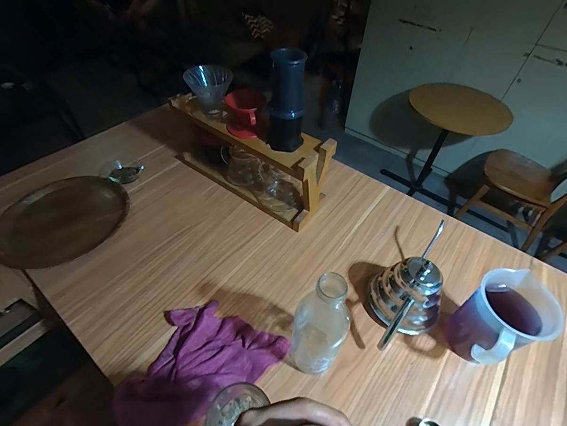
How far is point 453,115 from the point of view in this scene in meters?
1.877

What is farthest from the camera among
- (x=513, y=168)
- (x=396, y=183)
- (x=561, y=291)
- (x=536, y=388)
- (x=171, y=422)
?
(x=396, y=183)

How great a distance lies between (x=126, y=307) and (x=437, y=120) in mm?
2041

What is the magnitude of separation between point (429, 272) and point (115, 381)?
58.9cm

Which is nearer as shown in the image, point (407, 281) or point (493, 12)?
point (407, 281)

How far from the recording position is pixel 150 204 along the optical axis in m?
0.806

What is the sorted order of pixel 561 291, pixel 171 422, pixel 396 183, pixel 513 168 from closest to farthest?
pixel 171 422 → pixel 561 291 → pixel 513 168 → pixel 396 183

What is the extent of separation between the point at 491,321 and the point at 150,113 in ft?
3.763

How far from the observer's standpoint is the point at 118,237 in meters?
0.725

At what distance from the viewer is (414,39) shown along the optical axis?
2080mm

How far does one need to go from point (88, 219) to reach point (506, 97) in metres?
2.438

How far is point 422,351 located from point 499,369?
143mm

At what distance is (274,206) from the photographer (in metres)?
0.800

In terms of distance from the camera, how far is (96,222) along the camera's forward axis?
73.0 cm

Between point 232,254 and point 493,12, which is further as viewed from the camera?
point 493,12

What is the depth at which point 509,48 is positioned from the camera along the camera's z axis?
1.795 metres

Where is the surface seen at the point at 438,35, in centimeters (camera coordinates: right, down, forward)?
(103.4, -117.9, 194.8)

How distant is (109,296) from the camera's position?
622 millimetres

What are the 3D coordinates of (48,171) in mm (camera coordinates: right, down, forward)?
(-662, -116, 823)

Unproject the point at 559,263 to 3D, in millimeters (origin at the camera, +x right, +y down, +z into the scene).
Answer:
(1882, 343, 1997)

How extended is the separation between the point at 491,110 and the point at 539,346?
1.683 m

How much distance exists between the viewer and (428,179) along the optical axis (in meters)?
2.552

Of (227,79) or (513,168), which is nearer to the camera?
(227,79)
